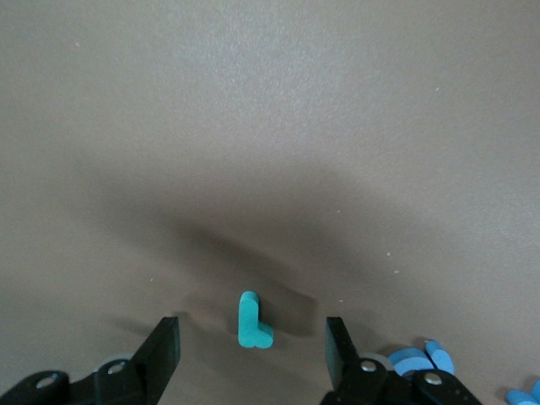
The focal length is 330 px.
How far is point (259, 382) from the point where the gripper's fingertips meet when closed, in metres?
0.03

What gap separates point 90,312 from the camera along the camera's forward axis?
0.16m

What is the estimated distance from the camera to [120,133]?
0.467ft

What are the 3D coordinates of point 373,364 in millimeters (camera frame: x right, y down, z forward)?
(34, 53, 109)

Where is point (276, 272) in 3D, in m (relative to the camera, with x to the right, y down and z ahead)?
(0.002, 0.031, 0.156)

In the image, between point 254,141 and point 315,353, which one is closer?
point 254,141

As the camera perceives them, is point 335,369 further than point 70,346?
No

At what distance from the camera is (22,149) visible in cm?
14.3

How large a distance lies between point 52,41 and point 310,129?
0.11m

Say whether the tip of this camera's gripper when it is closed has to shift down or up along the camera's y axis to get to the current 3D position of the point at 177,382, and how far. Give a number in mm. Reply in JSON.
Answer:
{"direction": "down", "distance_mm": 29}

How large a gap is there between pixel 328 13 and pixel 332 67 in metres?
0.02

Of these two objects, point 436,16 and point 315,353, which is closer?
point 436,16

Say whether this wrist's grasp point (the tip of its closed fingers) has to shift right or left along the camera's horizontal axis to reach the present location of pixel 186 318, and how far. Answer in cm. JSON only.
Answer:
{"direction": "left", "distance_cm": 3.2}

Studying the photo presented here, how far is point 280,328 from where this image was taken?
162mm

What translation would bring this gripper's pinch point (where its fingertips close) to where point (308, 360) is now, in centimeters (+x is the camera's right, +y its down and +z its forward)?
(2.9, 1.6, 0.1)

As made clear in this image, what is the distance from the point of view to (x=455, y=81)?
140mm

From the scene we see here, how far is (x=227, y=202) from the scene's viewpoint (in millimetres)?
149

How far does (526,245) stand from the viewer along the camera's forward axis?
0.509 feet

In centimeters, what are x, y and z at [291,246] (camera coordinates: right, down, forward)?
(0.9, 1.9, 15.4)

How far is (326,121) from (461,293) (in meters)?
0.11

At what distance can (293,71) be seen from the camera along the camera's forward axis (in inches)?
5.45

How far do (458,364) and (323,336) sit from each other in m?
0.07

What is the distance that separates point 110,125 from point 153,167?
0.03m

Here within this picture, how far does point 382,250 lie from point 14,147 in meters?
0.17

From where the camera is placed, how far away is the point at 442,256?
15.6 centimetres
